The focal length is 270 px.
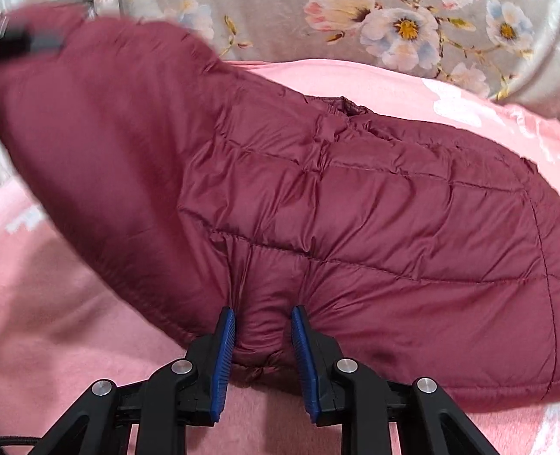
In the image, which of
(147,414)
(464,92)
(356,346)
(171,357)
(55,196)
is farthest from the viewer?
(464,92)

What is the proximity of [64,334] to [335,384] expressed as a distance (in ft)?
0.658

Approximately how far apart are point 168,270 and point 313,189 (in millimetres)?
94

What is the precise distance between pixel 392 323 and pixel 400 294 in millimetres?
17

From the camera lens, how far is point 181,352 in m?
0.141

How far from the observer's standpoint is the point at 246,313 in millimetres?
128

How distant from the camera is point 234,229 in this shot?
5.63 inches

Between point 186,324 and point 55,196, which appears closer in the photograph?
point 55,196

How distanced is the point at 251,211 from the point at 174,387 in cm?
10.1

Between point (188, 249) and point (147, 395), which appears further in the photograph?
point (188, 249)

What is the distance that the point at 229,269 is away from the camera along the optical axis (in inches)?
5.44

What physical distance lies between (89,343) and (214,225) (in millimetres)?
129

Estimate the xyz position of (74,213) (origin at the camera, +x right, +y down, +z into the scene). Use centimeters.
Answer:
(-8.8, -0.8, 9.1)

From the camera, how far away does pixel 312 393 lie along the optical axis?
6.7 centimetres

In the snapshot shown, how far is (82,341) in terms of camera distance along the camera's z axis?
0.466 ft

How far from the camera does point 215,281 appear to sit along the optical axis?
131 mm

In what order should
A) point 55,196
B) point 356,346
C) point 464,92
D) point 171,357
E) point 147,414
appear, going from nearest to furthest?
point 147,414 < point 55,196 < point 356,346 < point 171,357 < point 464,92

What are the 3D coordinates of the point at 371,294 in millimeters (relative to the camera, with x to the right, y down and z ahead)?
(48, 34, 130)

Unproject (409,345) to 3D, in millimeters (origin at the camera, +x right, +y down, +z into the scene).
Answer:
(66, 57, 112)

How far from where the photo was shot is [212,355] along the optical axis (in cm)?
8.1

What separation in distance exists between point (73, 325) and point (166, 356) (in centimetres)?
9.2

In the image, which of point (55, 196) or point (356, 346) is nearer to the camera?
point (55, 196)

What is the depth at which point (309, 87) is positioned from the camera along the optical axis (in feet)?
1.689
